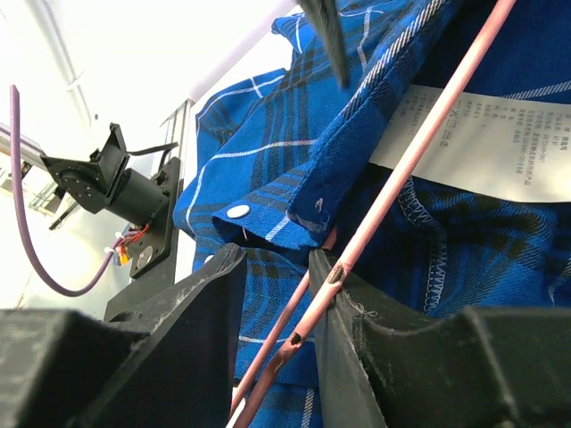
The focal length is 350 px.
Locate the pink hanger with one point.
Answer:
(419, 152)

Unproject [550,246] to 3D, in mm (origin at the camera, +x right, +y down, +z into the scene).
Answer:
(94, 10, 120)

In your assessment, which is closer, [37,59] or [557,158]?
[557,158]

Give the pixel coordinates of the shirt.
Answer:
(260, 178)

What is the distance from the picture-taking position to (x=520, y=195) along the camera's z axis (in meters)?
0.123

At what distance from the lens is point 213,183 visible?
252mm

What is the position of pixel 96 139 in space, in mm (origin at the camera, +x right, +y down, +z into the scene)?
(-190, -80, 359)

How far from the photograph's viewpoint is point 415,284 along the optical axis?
0.458 ft

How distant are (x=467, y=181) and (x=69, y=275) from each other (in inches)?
26.54

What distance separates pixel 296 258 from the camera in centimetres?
16.4

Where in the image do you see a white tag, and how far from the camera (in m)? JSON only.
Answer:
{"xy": [517, 134], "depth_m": 0.128}

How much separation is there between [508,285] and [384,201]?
57 mm

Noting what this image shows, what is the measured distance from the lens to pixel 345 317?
8.0 centimetres

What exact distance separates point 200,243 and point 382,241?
12.8 cm

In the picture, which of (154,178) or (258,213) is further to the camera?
(154,178)

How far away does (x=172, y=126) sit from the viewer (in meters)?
0.658

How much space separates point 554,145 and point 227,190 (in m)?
0.180

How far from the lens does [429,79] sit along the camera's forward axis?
14.9 cm

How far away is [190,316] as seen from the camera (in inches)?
3.05

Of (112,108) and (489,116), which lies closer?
(489,116)
